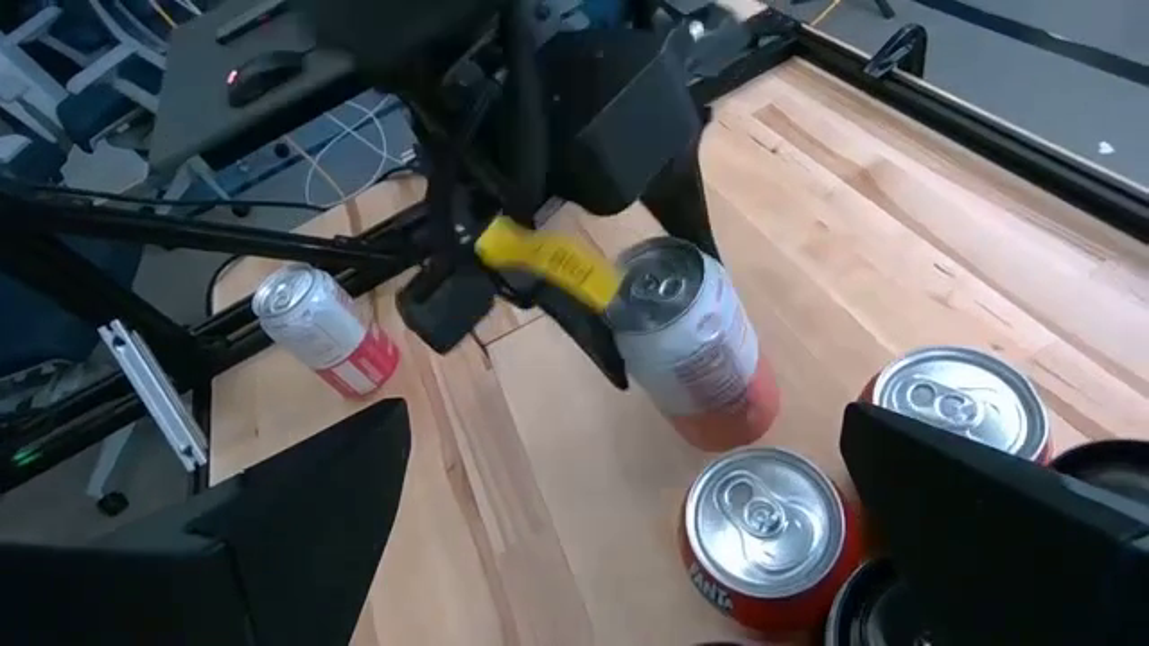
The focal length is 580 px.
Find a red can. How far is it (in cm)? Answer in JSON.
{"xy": [772, 530], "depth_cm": 20.4}
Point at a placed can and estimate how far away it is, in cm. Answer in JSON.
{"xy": [300, 304], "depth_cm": 44.2}
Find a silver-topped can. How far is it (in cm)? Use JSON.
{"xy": [952, 386], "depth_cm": 21.5}
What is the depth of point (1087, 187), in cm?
42.1
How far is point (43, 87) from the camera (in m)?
2.585
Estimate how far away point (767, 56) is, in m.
0.645
